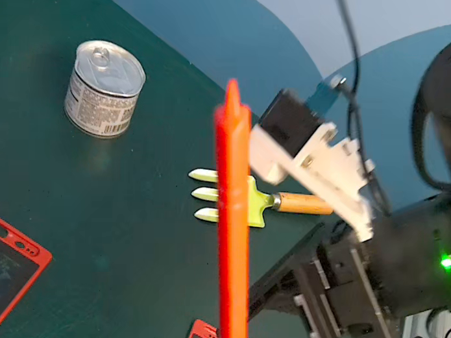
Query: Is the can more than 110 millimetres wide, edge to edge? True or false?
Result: false
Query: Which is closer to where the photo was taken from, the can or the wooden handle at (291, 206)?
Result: the can
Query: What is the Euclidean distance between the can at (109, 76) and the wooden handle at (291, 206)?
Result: 254 millimetres
